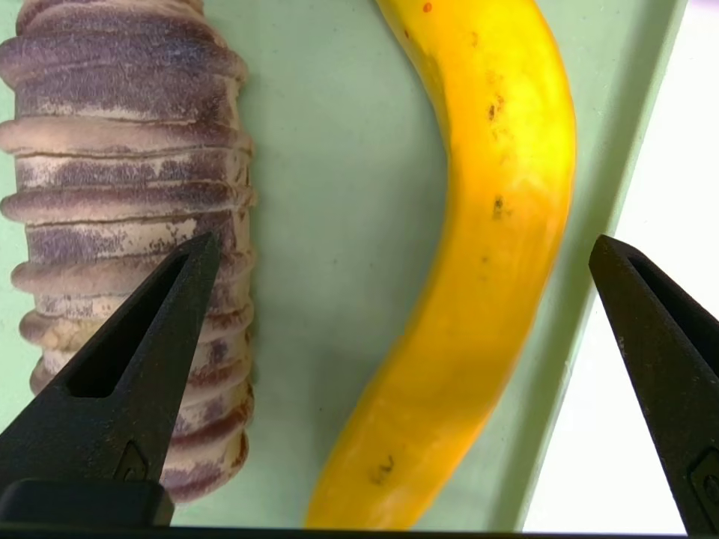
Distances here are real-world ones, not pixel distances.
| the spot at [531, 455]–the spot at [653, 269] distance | 0.085m |
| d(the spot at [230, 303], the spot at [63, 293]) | 0.044m |
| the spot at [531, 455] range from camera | 0.160m |
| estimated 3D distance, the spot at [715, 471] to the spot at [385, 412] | 0.077m |
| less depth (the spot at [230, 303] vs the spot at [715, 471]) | the spot at [715, 471] |
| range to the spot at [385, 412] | 0.133m |
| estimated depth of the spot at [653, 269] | 0.101m |
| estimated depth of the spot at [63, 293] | 0.129m |
